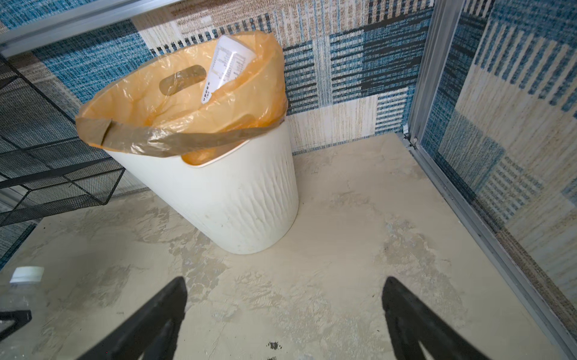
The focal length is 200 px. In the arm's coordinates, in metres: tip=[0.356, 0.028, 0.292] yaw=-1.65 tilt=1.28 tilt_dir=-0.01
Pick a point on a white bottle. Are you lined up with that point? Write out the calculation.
White bottle: pixel (233, 56)
Where the gripper would land if it went straight down: below the image
Gap right in the image ≈ -0.075 m
Gap up in the image ≈ 0.299 m
Image right, in the arm's axes = (cos(yaw), sin(yaw)) = (cos(-1.65), sin(-1.65)) = (-0.079, -0.997)
Image up, in the arm's axes = (-sin(yaw), cos(yaw)) = (0.997, -0.079)
Move = gap right × image right + gap up × image up = -0.075 × (-0.079, -0.997) + 0.299 × (0.997, -0.079) = (0.304, 0.051) m
Goal = tip + move = (0.356, 0.028) + (0.304, 0.051) = (0.660, 0.079) m
Distance to move = √(0.304² + 0.051²) = 0.308 m
Lined up (within 0.02 m)? 0.308 ≥ 0.02, so no
